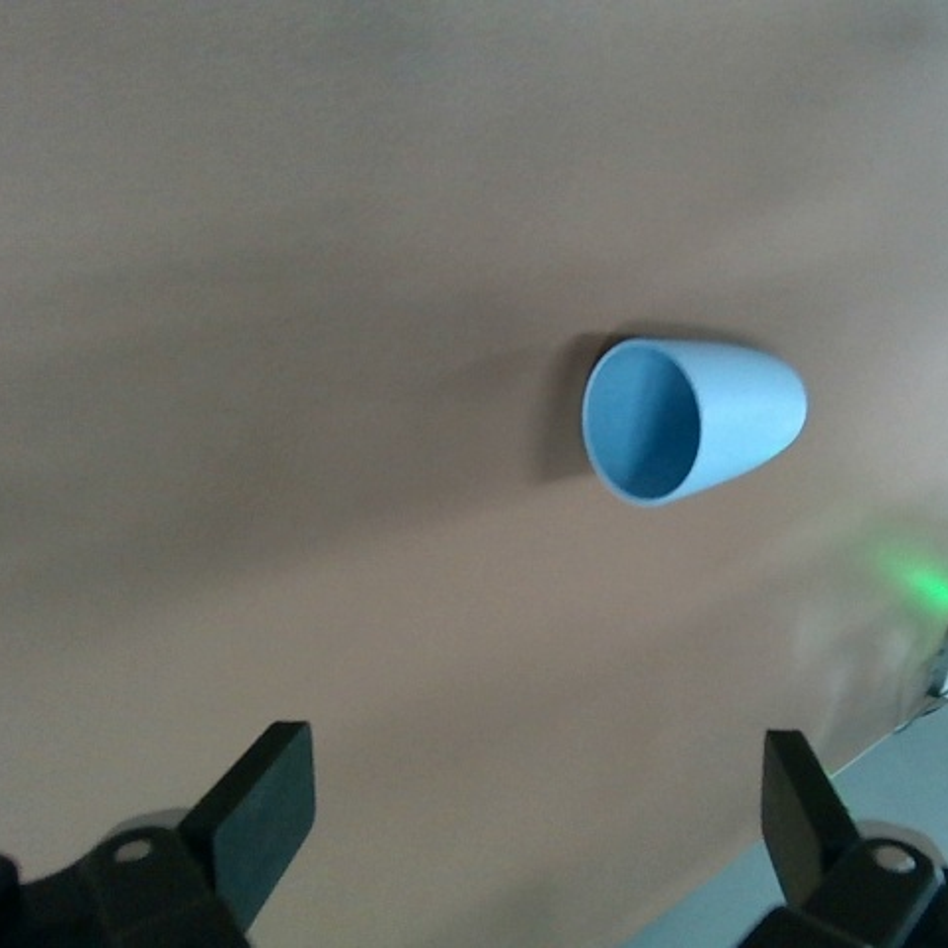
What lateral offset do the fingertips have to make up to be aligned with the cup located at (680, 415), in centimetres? right: 6
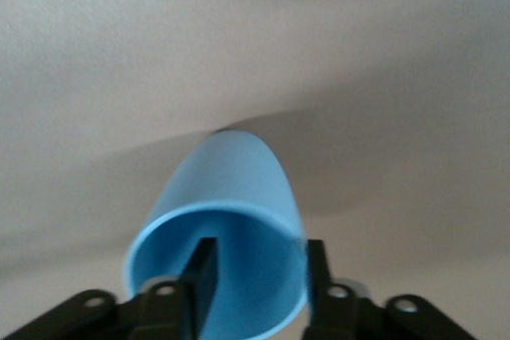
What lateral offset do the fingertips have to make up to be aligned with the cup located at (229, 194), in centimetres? left: 1
